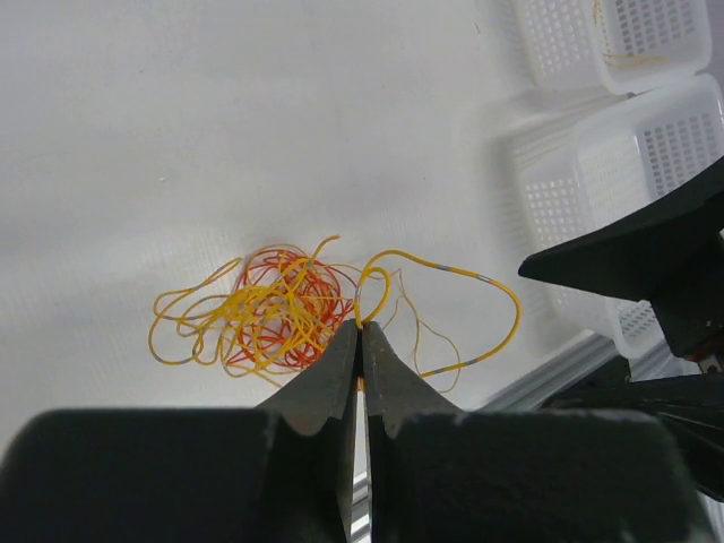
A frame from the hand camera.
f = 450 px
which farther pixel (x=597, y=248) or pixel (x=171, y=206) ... pixel (x=171, y=206)
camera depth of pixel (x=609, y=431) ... 3.1 centimeters
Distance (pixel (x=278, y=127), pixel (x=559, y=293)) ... 37.8 centimeters
